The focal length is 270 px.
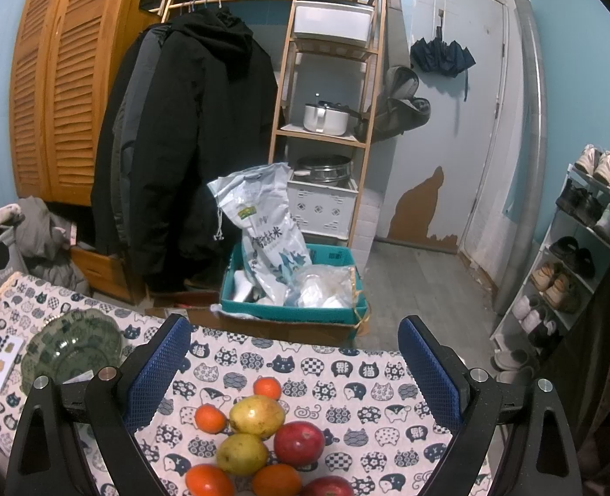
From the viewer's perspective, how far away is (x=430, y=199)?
5.290 feet

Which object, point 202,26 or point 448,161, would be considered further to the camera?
point 448,161

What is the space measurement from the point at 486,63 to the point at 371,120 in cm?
130.5

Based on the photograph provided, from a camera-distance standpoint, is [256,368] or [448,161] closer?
[256,368]

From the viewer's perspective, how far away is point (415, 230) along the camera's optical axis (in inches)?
68.10

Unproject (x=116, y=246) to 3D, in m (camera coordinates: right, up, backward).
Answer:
(-0.574, 0.004, -0.678)

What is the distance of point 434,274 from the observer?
1.513 meters

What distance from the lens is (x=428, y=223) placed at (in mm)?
1697

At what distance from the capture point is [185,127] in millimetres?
567

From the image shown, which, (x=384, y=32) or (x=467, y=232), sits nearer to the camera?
(x=384, y=32)

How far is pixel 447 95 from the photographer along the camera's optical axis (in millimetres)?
1269

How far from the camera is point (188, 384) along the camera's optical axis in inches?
14.51

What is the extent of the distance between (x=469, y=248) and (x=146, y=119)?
196.3 cm

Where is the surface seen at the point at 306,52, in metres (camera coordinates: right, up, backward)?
(0.013, 0.745, -0.831)

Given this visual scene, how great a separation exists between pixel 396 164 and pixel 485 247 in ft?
2.716

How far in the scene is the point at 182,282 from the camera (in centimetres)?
96.1

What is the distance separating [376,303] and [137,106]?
3.991 feet

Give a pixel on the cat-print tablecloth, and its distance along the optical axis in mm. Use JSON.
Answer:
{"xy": [340, 377], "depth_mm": 432}
